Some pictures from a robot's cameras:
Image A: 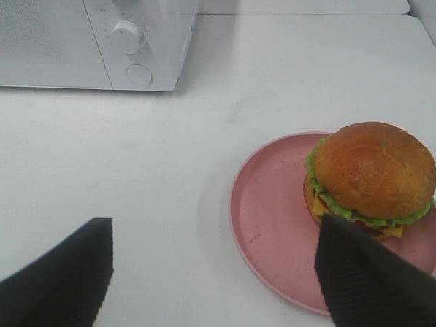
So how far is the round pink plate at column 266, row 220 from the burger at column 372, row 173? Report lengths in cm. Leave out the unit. 12.7
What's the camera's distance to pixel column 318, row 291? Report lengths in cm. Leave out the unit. 35.2
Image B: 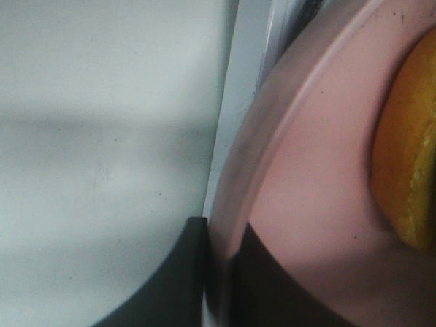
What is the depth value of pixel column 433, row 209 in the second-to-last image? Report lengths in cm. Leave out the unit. 37.1
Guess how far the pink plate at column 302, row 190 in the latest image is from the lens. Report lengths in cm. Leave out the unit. 12.7
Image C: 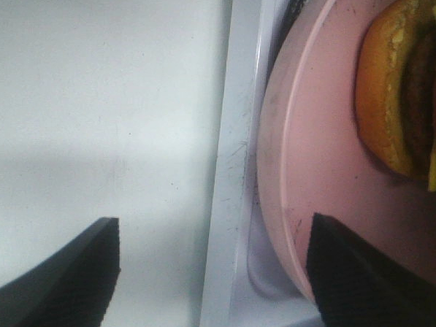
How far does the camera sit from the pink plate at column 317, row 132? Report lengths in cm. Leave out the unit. 20.7
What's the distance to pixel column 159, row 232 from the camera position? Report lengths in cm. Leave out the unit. 22.5
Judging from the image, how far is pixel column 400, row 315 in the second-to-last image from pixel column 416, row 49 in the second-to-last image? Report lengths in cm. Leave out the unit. 11.4
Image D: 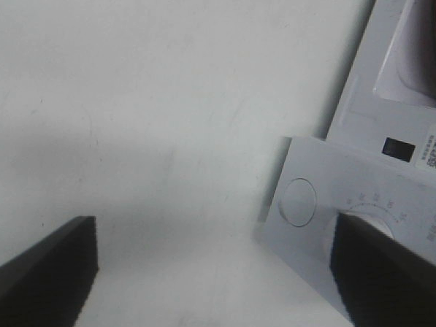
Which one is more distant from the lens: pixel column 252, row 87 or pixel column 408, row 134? pixel column 252, row 87
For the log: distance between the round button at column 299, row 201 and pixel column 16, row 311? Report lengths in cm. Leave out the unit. 22.9
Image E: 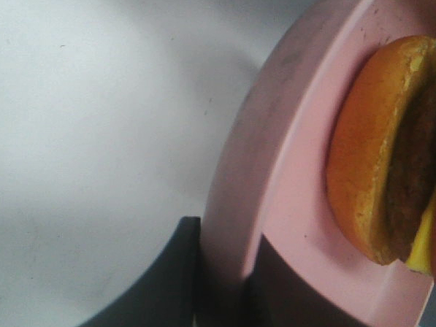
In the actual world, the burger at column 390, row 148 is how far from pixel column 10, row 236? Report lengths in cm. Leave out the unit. 20.0
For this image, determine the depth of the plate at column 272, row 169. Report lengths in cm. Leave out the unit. 7.5
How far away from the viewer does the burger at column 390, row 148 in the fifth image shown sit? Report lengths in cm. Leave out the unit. 13.5
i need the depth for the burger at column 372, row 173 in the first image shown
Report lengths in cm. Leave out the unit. 32.0
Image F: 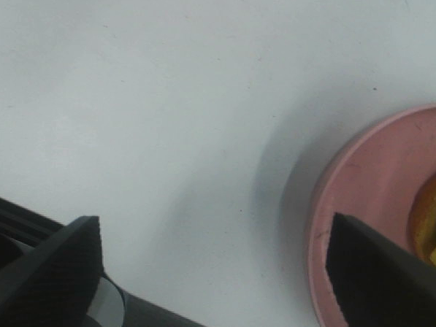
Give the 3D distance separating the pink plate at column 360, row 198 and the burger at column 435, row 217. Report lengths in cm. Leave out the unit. 4.7
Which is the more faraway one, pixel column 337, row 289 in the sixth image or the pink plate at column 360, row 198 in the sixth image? pink plate at column 360, row 198 in the sixth image
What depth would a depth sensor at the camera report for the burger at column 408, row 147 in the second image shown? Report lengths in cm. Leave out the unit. 12.7
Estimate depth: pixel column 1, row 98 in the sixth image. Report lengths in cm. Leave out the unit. 23.5
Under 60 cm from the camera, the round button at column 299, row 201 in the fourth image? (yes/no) yes
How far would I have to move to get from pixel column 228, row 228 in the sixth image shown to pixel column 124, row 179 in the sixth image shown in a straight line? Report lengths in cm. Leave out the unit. 8.2
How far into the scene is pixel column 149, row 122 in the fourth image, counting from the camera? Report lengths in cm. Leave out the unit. 25.2
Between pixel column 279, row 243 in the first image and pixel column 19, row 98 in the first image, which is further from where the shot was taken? pixel column 19, row 98 in the first image
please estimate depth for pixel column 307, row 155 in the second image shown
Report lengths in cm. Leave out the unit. 12.3
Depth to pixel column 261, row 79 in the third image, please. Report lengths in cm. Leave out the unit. 17.7
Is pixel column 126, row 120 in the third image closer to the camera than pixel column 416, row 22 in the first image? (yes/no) yes
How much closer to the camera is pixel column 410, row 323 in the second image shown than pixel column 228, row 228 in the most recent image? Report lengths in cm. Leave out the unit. 9.5
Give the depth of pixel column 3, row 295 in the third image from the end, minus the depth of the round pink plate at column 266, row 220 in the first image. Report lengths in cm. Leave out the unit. -32.9
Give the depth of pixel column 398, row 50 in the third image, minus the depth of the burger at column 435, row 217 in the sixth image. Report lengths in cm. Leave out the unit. -5.4
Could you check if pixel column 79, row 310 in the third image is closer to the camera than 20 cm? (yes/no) yes
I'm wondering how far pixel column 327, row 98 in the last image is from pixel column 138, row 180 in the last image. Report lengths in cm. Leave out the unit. 15.1
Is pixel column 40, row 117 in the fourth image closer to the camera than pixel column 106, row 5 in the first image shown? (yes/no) yes
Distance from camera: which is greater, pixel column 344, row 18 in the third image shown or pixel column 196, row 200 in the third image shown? pixel column 196, row 200 in the third image shown
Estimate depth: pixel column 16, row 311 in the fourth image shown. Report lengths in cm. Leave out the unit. 7.4
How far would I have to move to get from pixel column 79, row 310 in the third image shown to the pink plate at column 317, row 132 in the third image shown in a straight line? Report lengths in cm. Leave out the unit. 15.7
